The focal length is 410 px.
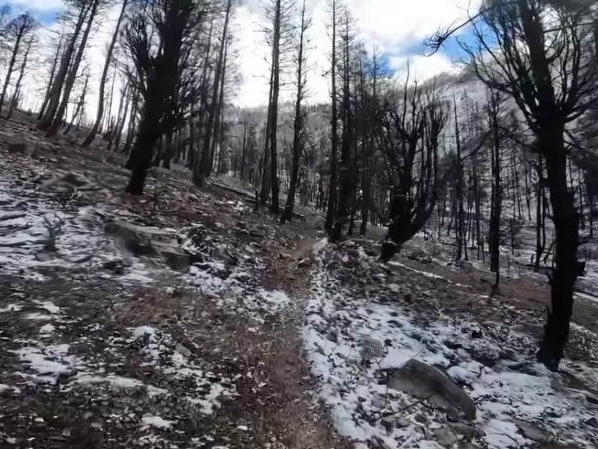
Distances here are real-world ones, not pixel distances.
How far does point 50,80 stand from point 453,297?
34464 millimetres

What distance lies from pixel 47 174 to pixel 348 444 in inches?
408

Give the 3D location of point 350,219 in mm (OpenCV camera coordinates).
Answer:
(2851, -251, 21745)

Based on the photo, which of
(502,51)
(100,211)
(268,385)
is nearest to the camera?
(268,385)

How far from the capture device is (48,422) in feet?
12.7

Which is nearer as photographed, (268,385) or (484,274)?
(268,385)

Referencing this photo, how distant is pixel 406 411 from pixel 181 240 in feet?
20.3

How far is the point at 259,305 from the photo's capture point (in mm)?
7907

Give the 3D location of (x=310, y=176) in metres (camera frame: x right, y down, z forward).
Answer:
(1.59, -6.16, 52.11)

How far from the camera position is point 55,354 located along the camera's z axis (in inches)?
190

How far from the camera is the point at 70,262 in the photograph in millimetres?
7212

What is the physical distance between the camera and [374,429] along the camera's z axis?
4.73 meters

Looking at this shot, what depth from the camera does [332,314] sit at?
8119 millimetres

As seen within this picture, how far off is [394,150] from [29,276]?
1052cm

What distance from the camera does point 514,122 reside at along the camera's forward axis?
750 centimetres

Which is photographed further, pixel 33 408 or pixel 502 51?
pixel 502 51

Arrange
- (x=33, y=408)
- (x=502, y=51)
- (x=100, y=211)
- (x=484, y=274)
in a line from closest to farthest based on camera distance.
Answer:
(x=33, y=408) < (x=502, y=51) < (x=100, y=211) < (x=484, y=274)

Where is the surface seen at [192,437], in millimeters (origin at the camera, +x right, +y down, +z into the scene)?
(-1027, 2090, 4119)

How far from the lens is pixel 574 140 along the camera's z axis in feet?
22.0

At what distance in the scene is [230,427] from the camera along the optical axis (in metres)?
4.43

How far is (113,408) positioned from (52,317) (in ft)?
6.35

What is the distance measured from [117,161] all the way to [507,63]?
16.3 m

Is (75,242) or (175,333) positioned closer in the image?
(175,333)
